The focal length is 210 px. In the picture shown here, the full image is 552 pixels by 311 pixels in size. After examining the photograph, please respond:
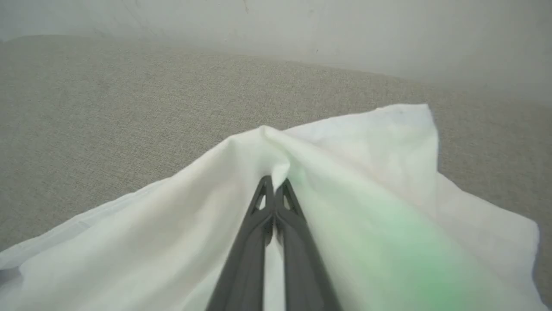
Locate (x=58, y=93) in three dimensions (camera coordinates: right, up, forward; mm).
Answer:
(-284, 80, 265)

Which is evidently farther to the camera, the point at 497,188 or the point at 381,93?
the point at 381,93

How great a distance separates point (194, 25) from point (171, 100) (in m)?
0.225

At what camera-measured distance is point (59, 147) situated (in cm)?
21.4

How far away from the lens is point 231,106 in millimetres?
235

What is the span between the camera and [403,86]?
248 millimetres

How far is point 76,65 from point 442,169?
479 millimetres

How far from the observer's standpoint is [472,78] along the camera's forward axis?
1.068ft

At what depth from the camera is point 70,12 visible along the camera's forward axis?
1.399ft

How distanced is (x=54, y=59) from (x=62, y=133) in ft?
0.631

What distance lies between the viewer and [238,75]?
0.267 m

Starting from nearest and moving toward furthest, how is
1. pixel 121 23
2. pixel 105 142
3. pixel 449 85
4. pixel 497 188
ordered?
pixel 497 188, pixel 105 142, pixel 449 85, pixel 121 23

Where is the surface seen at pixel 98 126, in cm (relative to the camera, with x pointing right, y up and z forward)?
(-19.3, 3.1, 22.6)

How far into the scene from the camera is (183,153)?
0.202 meters

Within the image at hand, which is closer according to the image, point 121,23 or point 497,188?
point 497,188

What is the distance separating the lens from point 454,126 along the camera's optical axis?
214 mm

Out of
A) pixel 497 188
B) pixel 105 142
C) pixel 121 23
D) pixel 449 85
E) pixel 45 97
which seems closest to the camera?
pixel 497 188

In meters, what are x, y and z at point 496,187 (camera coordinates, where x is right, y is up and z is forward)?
(0.192, -0.028, 0.177)

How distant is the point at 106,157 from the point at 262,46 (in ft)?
0.995

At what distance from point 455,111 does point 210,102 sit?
0.270 meters

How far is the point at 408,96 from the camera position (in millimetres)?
240

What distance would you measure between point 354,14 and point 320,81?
0.131 m
